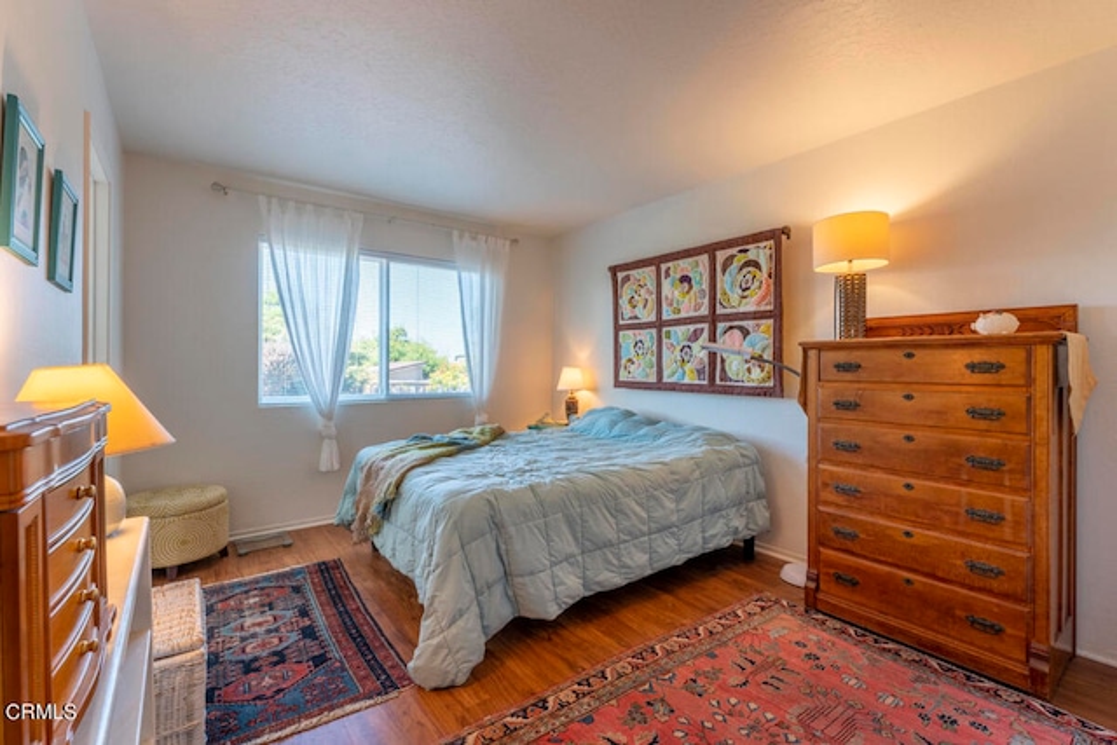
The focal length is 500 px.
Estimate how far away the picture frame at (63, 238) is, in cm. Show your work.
Endpoints: (65, 175), (59, 289)
Actual size ≈ 35.6 cm
Size in the image = sqrt((65 - 59)^2 + (289 - 175)^2) = 114 px
Depth = focal length * actual size / size in the image = 500 * 35.6 / 114 = 156.1 cm
